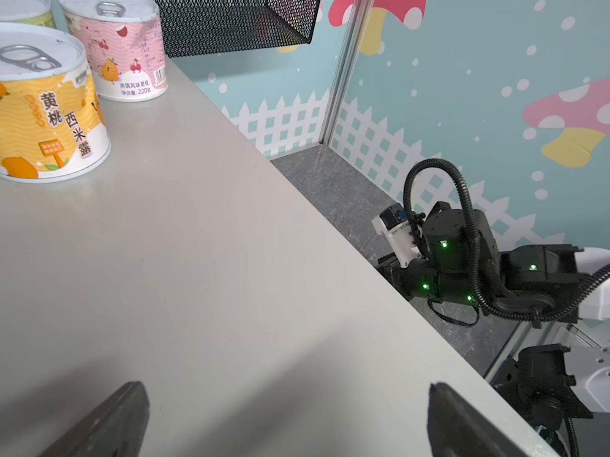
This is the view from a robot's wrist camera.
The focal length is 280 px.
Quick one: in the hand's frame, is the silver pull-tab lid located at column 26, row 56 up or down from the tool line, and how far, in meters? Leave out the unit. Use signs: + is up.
0.102
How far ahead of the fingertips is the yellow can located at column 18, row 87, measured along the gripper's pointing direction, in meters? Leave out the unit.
0.104
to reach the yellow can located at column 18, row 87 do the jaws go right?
no
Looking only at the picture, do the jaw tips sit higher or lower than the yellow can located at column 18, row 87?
lower
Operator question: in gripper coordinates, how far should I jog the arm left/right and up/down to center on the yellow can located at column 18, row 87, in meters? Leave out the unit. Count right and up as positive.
[-0.136, 0.087]
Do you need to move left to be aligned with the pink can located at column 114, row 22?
yes
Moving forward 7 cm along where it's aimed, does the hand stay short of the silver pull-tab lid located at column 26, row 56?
yes
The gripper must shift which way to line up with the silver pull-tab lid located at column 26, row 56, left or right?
left
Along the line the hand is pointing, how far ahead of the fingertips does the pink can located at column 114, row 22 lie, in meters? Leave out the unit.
0.206
